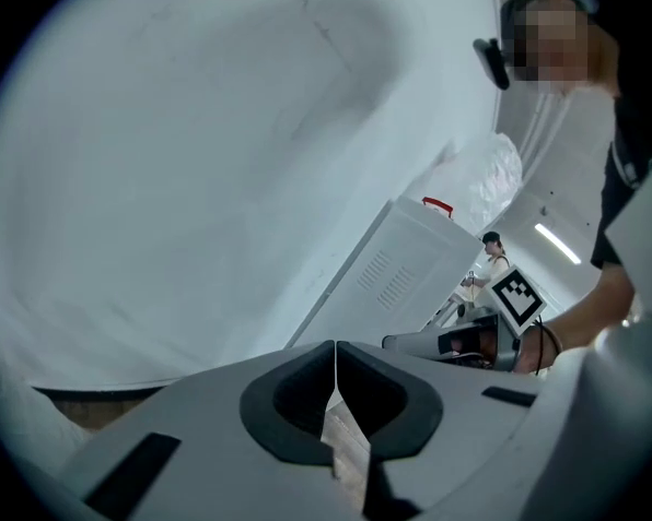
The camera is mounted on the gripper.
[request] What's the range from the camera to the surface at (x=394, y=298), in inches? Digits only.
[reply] 16.7
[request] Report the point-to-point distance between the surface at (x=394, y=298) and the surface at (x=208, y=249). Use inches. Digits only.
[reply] 17.1
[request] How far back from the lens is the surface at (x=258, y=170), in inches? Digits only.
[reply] 7.8
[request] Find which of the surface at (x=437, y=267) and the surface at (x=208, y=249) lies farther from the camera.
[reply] surface at (x=437, y=267)
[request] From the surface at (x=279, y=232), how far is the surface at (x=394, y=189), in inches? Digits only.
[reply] 14.0
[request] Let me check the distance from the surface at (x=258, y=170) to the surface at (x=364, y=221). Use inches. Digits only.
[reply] 12.3
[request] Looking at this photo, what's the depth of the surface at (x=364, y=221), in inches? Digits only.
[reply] 17.4
